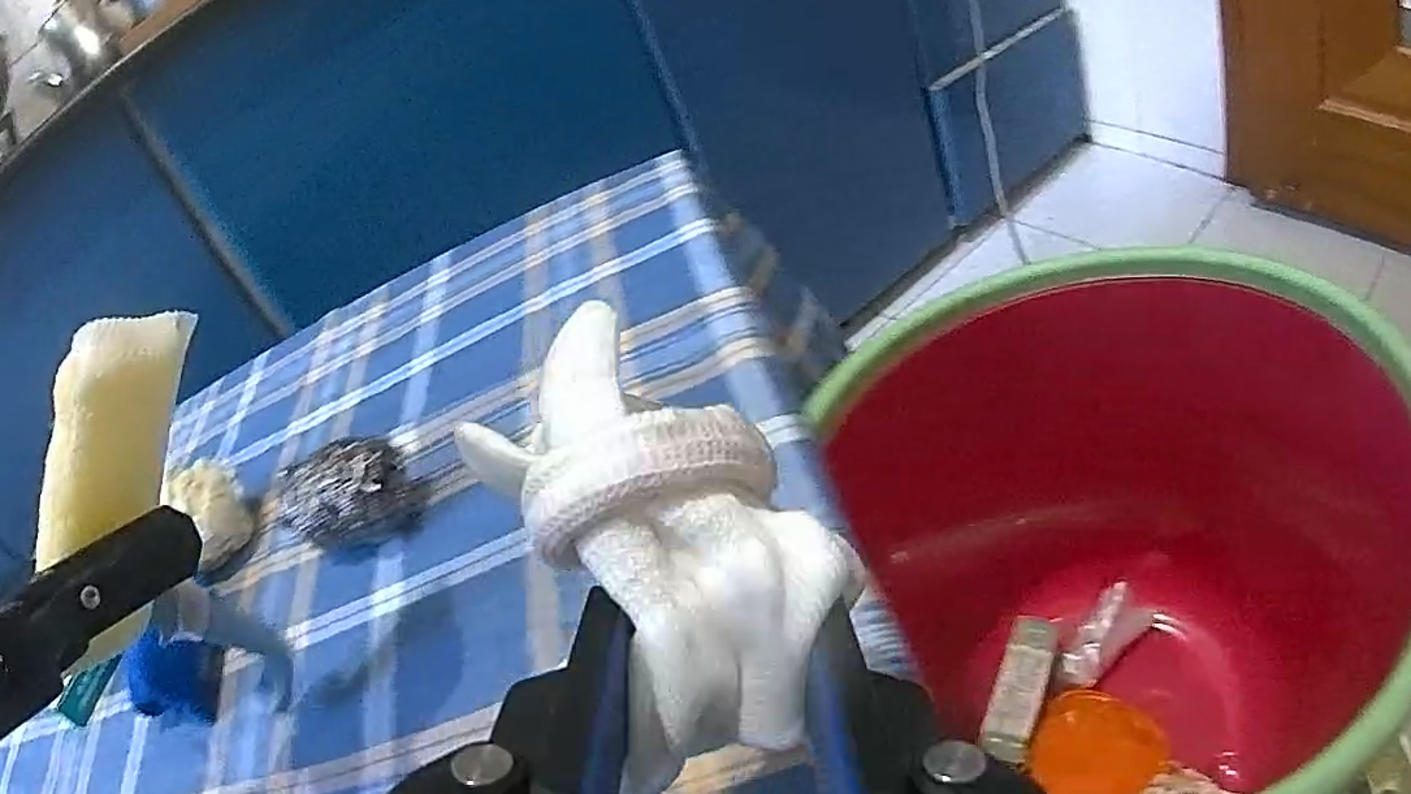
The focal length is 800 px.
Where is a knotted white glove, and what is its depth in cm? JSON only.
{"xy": [727, 583], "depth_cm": 10.8}
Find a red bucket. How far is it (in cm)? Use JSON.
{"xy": [1212, 431], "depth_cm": 32.0}
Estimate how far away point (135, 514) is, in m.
0.157
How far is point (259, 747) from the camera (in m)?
0.240
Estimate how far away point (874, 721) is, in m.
0.085
